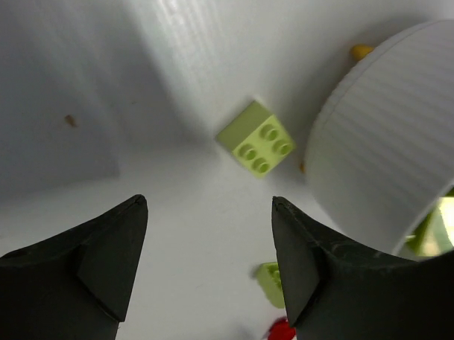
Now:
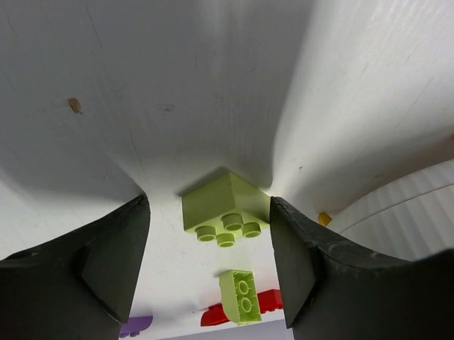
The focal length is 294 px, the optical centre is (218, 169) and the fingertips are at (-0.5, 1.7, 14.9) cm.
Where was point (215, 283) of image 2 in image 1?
[256, 286]
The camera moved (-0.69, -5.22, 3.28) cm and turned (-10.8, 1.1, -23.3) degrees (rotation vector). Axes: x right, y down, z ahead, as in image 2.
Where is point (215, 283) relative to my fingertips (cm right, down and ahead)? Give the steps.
Match in image 1: (256, 286)
Lens distortion: small
Corrected for the turn = (256, 286) rotated by (10.8, -1.1, 23.3) degrees = (213, 231)
Shift in y = 231 − 283 = -52 px
Pixels from centre = 231 − 169 = 62 px
Depth = (focal length × move down − pixels from centre × move ahead) ÷ shift = (294 × (-5.22) − 62 × 3.28) ÷ (-52) = (-1534.68 − 203.36) ÷ (-52) = -1738.04 ÷ (-52) = 33.4 cm
Right of the camera ≈ -0.3 cm
Down from the camera ≈ 13.1 cm
Offset = (right, down, depth) − fingertips = (-0.3, 13.1, 33.4) − (-0.5, 1.7, 14.9) = (0.2, 11.4, 18.5) cm
Between the fingers? no
